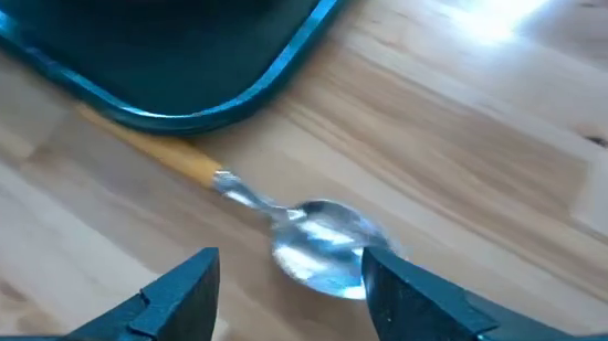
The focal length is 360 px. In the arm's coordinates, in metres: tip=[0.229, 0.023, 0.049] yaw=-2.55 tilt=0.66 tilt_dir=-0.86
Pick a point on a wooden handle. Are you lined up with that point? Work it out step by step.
Wooden handle: pixel (177, 155)
Going straight down, the gripper lands at: (295, 278)
Error right in the picture ≈ -0.062 m
Error up in the picture ≈ 0.066 m
Picture right, in the arm's axes = (cos(yaw), sin(yaw)) = (cos(-2.55), sin(-2.55)) = (-0.830, -0.558)
Picture up, in the arm's axes = (-sin(yaw), cos(yaw)) = (0.558, -0.830)
Move = error right × picture right + error up × picture up = -0.062 × (-0.830, -0.558) + 0.066 × (0.558, -0.830) = (0.088, -0.020) m
New position = tip + move = (0.229, 0.023) + (0.088, -0.020) = (0.317, 0.003) m
Distance to move = √(0.088² + (-0.020)²) = 0.090 m
Lined up (within 0.02 m)? 0.090 ≥ 0.02, so no
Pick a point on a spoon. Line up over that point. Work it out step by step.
Spoon: pixel (322, 231)
Going straight down, the gripper lands at: (295, 278)
Error right in the picture ≈ 0.014 m
Error up in the picture ≈ 0.022 m
Picture right, in the arm's axes = (cos(yaw), sin(yaw)) = (cos(-2.55), sin(-2.55)) = (-0.830, -0.558)
Picture up, in the arm's axes = (-sin(yaw), cos(yaw)) = (0.558, -0.830)
Move = error right × picture right + error up × picture up = 0.014 × (-0.830, -0.558) + 0.022 × (0.558, -0.830) = (0.001, -0.026) m
New position = tip + move = (0.229, 0.023) + (0.001, -0.026) = (0.230, -0.003) m
Distance to move = √(0.001² + (-0.026)²) = 0.026 m
Lined up to begin with (within 0.02 m)? 0.026 ≥ 0.02, so no
